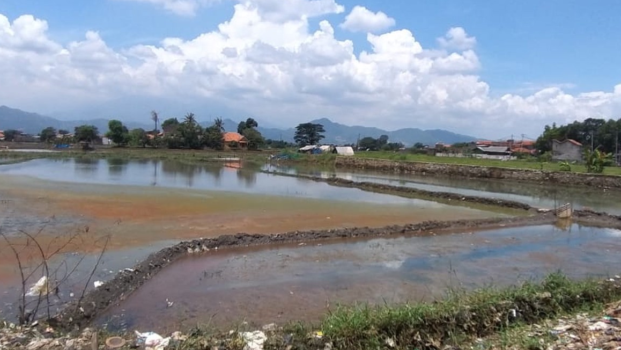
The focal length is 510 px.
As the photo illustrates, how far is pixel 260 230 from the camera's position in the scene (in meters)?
19.1

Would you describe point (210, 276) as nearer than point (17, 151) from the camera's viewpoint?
Yes

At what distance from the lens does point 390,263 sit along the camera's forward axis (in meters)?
14.0

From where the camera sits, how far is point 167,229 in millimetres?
18908

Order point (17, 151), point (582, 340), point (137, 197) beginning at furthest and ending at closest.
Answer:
1. point (17, 151)
2. point (137, 197)
3. point (582, 340)

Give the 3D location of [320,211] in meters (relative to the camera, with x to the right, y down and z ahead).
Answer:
(0.55, 1.76, 24.40)

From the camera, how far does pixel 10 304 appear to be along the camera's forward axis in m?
10.2

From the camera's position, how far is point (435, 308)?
7500 millimetres

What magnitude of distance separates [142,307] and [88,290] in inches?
67.1

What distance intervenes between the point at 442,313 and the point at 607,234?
15207 mm

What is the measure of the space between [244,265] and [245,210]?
10.5 m

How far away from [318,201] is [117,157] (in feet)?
172

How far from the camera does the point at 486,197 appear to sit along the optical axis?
102 ft

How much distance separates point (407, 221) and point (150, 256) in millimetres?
11293

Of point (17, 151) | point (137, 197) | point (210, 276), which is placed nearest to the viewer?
point (210, 276)

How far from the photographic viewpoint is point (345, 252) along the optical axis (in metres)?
15.5

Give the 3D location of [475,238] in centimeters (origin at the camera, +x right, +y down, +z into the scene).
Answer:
(605, 233, 1793)

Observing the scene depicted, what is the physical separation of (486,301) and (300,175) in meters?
41.2

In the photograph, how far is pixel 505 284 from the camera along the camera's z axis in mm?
11428

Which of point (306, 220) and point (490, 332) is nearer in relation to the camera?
point (490, 332)

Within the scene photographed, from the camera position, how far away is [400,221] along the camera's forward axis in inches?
846

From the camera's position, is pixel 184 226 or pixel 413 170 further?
pixel 413 170

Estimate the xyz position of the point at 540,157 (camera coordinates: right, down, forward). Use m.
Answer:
(32.05, -2.51, 67.48)
